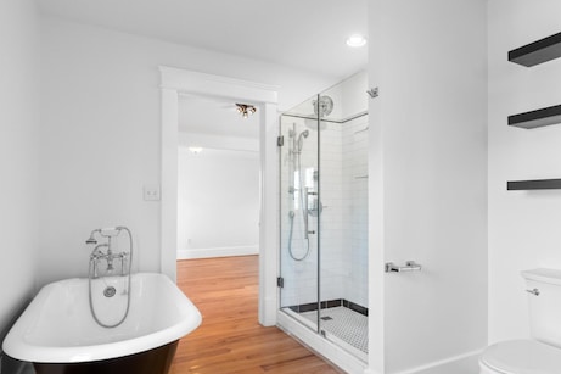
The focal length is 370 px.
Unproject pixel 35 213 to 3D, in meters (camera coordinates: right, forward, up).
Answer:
(-1.67, 2.67, -0.19)

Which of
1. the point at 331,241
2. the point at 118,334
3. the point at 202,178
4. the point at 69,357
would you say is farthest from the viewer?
the point at 202,178

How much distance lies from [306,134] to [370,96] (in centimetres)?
128

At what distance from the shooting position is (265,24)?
2.83 meters

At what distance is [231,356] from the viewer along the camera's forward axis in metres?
2.73

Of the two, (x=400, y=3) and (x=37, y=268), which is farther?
(x=37, y=268)

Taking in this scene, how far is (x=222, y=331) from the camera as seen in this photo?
325 centimetres

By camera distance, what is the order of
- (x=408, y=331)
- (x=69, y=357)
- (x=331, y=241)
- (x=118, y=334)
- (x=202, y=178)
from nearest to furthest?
(x=69, y=357), (x=408, y=331), (x=118, y=334), (x=331, y=241), (x=202, y=178)

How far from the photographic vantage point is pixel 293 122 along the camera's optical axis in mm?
3453

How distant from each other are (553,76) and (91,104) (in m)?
3.08

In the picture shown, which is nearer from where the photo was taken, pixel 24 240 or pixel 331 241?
pixel 24 240

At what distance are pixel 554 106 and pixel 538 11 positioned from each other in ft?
2.09

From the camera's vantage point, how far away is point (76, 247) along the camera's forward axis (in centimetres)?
283

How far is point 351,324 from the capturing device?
2.98 metres

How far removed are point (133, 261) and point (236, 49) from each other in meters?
1.94

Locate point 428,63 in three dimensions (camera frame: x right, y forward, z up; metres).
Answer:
(0.88, 2.15, 0.72)

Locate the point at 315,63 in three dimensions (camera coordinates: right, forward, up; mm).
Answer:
(341, 3518, 1152)

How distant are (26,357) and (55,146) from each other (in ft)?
5.86

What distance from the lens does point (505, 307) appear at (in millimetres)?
2221

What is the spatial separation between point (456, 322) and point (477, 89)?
1.46m

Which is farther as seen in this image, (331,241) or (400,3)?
(331,241)

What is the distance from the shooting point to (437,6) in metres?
2.20

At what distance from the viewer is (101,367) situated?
1579mm
